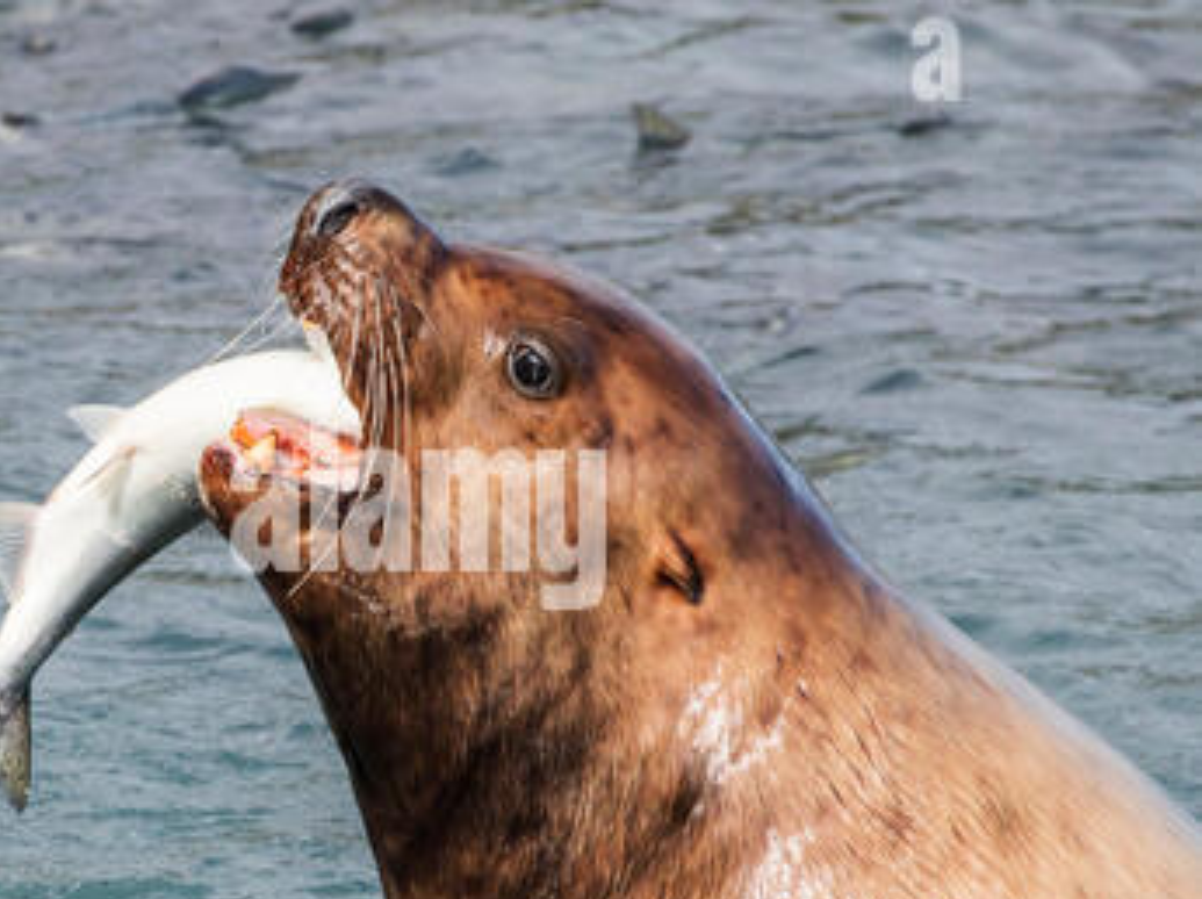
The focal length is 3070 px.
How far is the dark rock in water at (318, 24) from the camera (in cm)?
1297.7
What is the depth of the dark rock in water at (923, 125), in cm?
1140.6
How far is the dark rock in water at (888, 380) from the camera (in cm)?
871.1
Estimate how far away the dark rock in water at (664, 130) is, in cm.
1125.0
